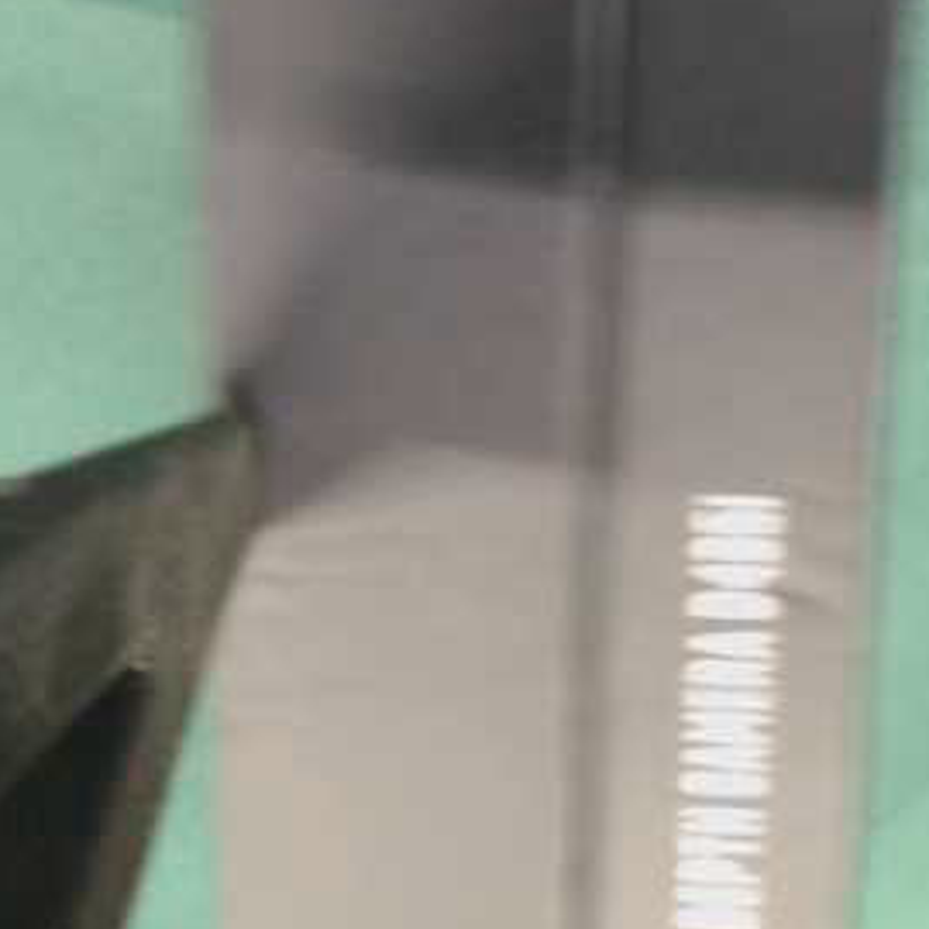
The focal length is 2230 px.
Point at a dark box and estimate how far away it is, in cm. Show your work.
Location: (555, 376)
Edge pixels: (239, 387), (882, 387)
Apparent size = 882 − 239 = 643 px
Real size ≈ 4.9 cm
Distance from the camera = focal length × real size / apparent size = 2230 × 4.9 / 643 = 17.0 cm
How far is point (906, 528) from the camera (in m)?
0.265
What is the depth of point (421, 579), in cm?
17.5
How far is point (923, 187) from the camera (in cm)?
25.3
